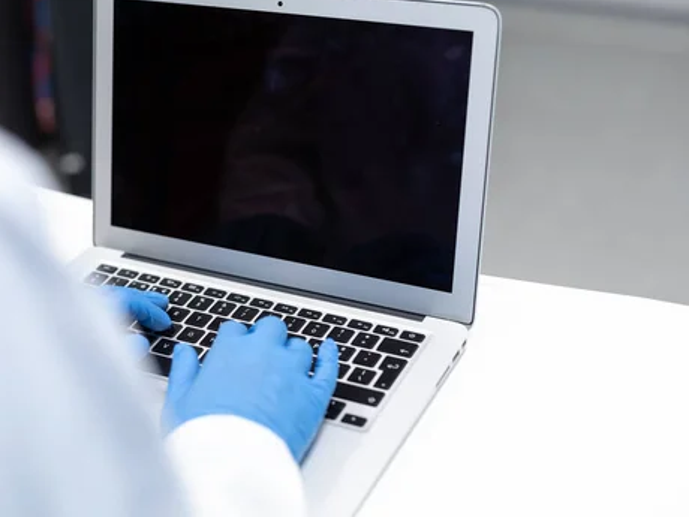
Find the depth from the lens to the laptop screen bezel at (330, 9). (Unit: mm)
Around 1191 millimetres.
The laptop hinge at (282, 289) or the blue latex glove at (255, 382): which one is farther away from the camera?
The laptop hinge.
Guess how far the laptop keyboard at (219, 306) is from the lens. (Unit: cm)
Roughly 123.1 centimetres from the viewpoint.
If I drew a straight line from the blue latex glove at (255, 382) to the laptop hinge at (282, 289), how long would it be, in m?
About 0.192 metres apart.
